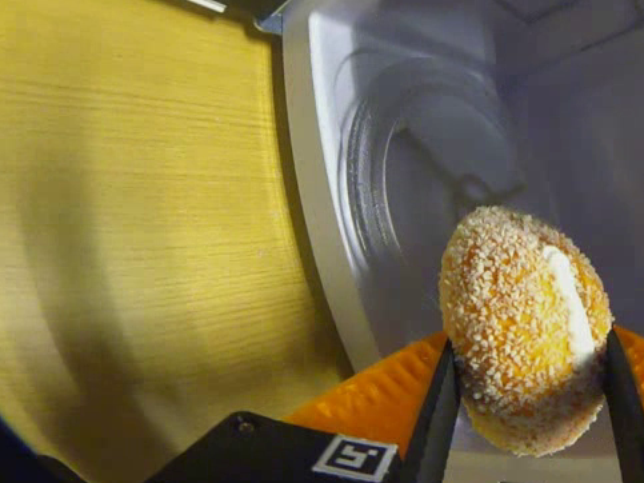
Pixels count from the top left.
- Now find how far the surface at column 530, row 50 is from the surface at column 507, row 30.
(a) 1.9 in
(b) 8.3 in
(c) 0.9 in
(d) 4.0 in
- (a) 1.9 in
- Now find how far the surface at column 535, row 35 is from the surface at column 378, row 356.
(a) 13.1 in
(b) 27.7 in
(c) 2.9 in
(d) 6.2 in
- (a) 13.1 in
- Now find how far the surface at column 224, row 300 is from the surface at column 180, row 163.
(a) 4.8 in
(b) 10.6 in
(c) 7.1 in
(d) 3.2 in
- (d) 3.2 in
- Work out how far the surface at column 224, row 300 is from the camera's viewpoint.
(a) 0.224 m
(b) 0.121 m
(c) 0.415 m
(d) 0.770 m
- (a) 0.224 m
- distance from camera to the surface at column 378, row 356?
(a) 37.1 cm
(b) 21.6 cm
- (b) 21.6 cm
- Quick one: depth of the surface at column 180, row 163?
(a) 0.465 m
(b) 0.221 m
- (b) 0.221 m
